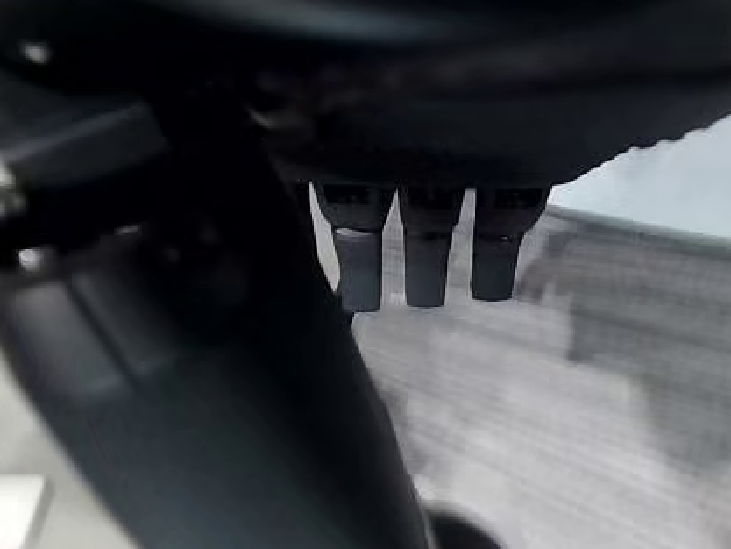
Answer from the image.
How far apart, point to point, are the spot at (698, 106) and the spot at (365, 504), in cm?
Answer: 7.5 centimetres
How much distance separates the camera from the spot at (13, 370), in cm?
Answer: 6.7 centimetres
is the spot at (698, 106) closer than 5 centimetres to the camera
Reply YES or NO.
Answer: NO
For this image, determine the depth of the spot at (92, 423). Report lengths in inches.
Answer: 2.7 inches
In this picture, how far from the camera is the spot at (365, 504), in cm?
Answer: 8.4 centimetres
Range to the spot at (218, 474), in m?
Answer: 0.073 metres
